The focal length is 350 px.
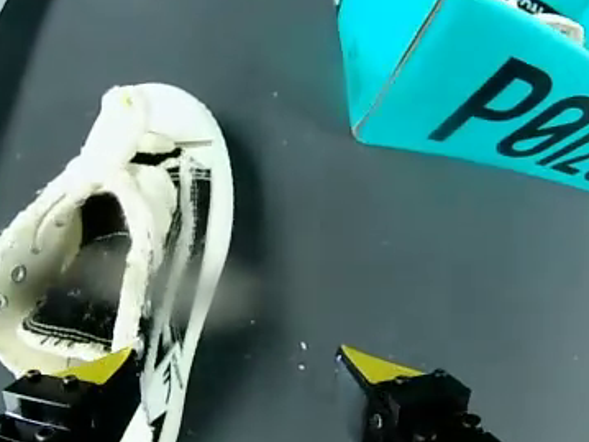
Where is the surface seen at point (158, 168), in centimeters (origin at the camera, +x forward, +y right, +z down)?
(16.0, -6.6, -2.6)

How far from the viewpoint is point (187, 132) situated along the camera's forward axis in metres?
0.180

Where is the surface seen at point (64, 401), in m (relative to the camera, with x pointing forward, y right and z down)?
(0.060, -0.052, 0.043)

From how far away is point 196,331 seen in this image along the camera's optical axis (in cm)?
18.9

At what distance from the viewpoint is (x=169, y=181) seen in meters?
0.162

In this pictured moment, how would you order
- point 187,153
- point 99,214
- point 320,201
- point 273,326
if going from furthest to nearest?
point 320,201 > point 273,326 > point 187,153 > point 99,214

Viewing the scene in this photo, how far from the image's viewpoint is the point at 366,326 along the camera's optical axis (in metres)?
0.223

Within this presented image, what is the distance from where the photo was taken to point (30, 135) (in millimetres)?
216

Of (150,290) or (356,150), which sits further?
(356,150)

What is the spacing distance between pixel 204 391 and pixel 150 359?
3.03 inches

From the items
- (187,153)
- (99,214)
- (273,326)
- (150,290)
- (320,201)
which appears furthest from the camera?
(320,201)

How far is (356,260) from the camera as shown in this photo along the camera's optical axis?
9.15 inches

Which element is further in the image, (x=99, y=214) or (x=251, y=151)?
(x=251, y=151)

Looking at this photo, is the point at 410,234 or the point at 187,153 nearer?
the point at 187,153

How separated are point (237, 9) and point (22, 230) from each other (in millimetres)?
259

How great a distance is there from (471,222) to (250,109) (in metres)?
0.194

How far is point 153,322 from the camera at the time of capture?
0.139 m

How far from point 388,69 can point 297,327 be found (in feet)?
0.544

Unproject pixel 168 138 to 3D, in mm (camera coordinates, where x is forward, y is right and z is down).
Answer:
(174, -67, -45)

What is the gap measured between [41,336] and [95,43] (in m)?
0.257

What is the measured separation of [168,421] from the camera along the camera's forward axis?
0.527ft

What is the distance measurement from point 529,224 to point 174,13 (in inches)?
14.57

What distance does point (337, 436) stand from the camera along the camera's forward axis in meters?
0.204
